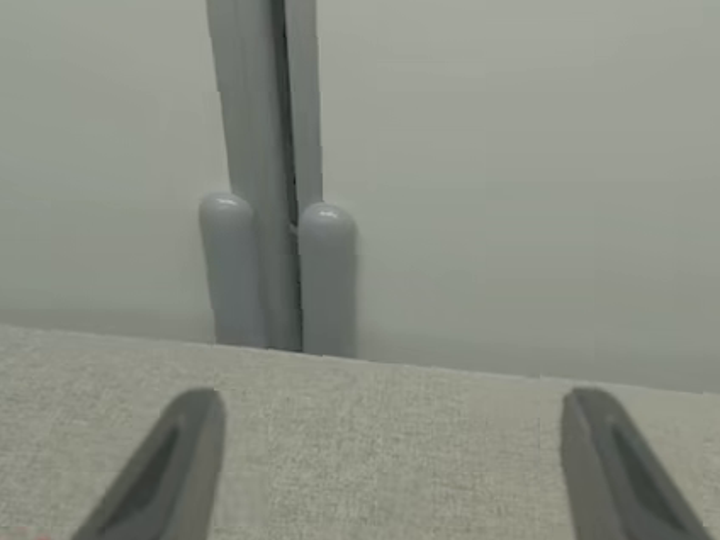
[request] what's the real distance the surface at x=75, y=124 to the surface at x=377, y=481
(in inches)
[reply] roughly 16.3 in
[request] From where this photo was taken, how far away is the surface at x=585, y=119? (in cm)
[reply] roughly 51.2 cm
